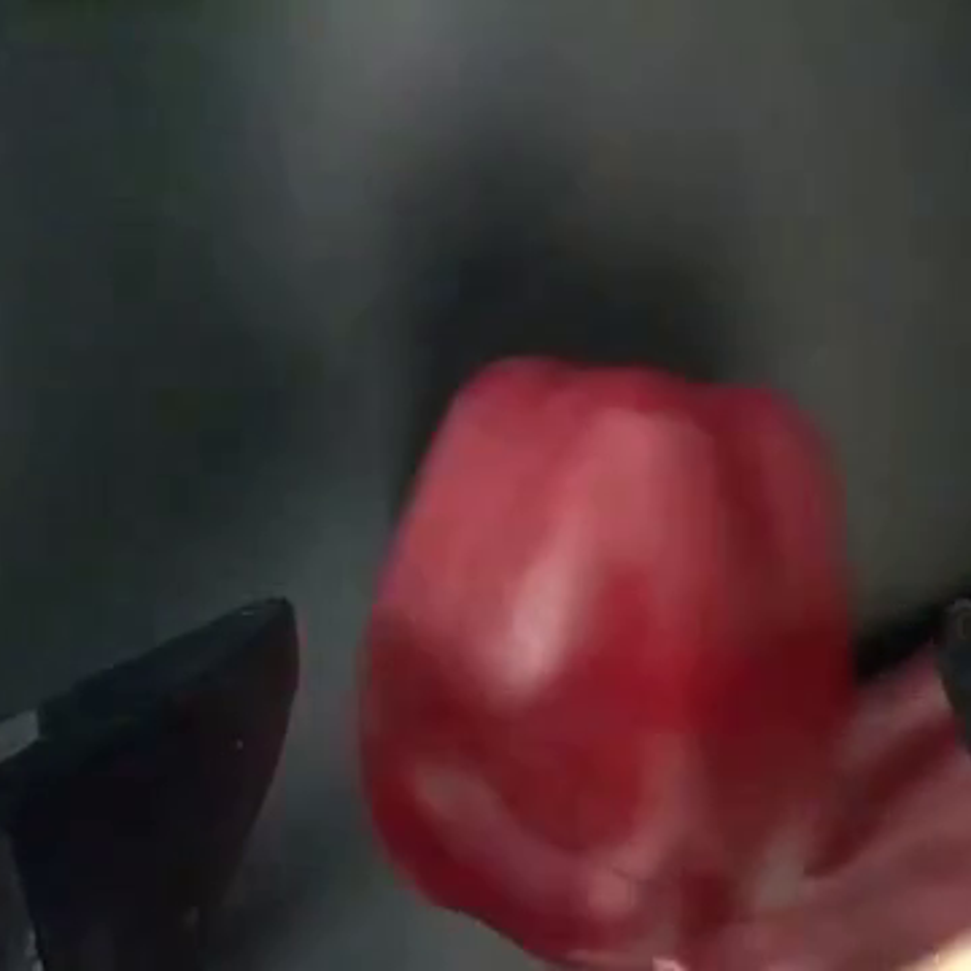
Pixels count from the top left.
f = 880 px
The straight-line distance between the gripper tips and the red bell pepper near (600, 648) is 0.2 inches.
